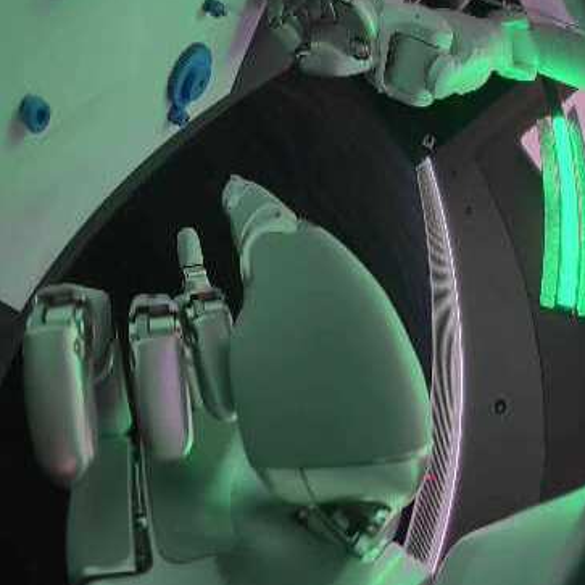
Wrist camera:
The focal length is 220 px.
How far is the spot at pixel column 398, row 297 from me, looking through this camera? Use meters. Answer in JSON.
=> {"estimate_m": 1.173}
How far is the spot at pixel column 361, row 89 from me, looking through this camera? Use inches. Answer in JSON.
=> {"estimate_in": 75.0}
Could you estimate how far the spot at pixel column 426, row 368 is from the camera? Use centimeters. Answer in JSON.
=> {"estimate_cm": 121.2}
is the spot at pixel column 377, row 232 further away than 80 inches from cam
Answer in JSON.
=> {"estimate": false}
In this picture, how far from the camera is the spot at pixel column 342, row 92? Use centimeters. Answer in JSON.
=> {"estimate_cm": 155.1}
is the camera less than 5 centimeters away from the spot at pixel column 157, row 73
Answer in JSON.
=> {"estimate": false}
